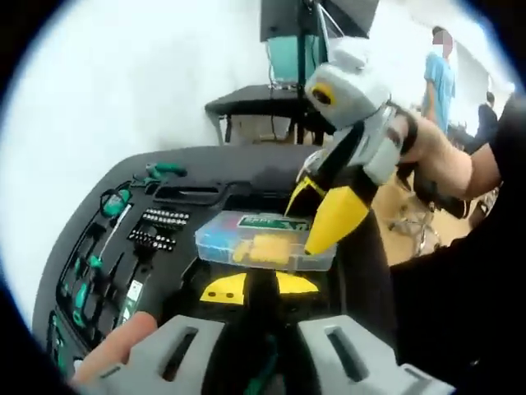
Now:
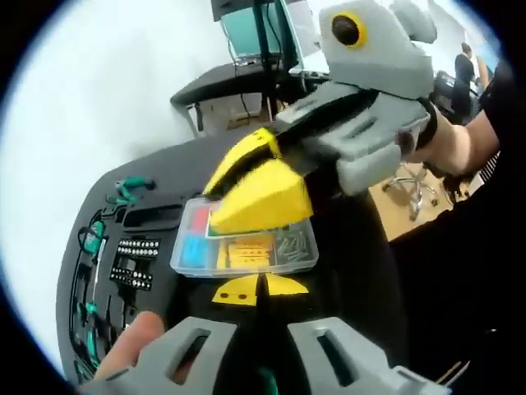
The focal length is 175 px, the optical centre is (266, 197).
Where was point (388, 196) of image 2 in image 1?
[393, 234]
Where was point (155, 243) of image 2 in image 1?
[185, 215]
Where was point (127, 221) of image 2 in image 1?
[159, 194]
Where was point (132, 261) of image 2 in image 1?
[154, 228]
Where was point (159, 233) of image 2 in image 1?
[192, 207]
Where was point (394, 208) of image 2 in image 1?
[399, 246]
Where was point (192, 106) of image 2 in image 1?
[224, 117]
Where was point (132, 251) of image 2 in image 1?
[159, 219]
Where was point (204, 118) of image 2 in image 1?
[232, 131]
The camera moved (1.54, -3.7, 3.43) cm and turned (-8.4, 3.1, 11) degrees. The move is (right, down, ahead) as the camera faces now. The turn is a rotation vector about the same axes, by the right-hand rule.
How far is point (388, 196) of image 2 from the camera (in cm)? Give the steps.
Same point in image 1: (393, 234)
Lens distortion: too large to triangulate
Estimated depth ≈ 98.3 cm
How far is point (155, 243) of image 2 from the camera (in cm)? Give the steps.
Same point in image 1: (185, 215)
Lens distortion: too large to triangulate
Estimated depth ≈ 15.6 cm
